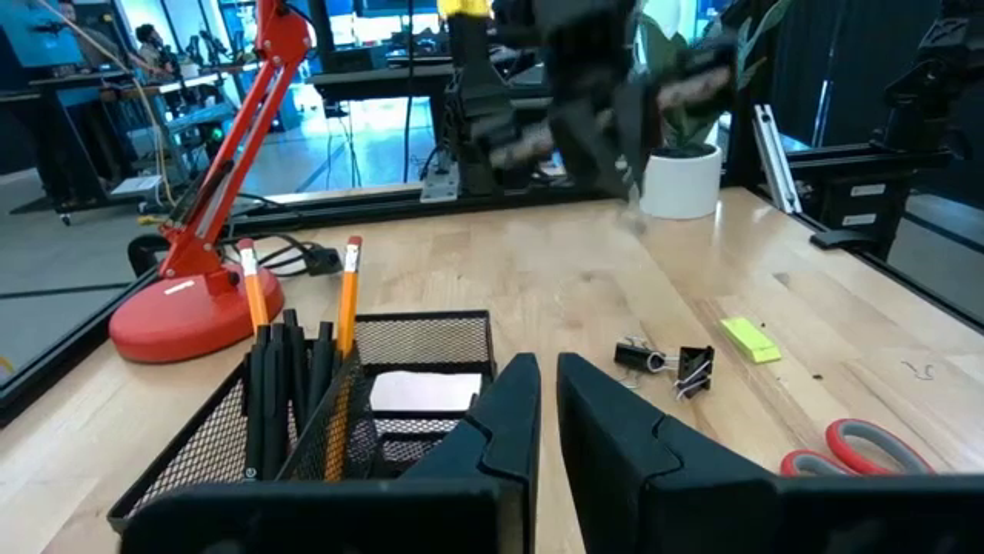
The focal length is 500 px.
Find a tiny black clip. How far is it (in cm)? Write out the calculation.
Pixel: (695, 368)
Opposite edges: (690, 397), (697, 349)
Span in pixels = √((697 − 690)² + (397 − 349)²) = 49 px
True span ≈ 3.3 cm
Depth = focal length × true span / span in pixels = 500 × 3.3 / 49 = 33.7 cm
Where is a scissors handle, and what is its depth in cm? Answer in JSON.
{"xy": [846, 428], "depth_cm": 28.0}
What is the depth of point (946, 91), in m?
0.60
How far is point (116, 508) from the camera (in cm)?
16.6
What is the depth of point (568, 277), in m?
0.48
